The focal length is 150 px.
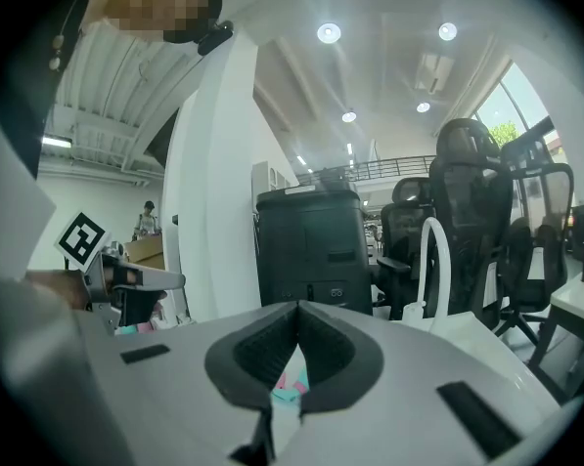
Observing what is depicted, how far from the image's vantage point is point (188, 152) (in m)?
0.485

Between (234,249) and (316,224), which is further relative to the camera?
(316,224)

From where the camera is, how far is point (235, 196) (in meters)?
0.546

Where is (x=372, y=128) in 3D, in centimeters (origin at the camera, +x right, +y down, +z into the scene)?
(272.7, -361.1, 403.4)

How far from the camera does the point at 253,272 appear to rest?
61.2 centimetres

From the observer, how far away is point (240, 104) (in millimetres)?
554

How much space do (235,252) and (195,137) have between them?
489 mm

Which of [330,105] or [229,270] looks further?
[330,105]

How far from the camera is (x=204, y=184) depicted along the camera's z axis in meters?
0.433

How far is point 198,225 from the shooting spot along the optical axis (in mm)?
447

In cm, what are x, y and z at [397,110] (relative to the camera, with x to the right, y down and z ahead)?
(337.1, -396.5, 327.0)

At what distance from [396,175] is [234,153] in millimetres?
5817

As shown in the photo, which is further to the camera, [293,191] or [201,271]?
[293,191]

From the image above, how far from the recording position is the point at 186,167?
48.5 cm

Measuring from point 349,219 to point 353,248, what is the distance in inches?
4.98

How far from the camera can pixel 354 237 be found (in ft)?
1.961

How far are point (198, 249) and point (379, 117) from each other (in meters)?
5.979
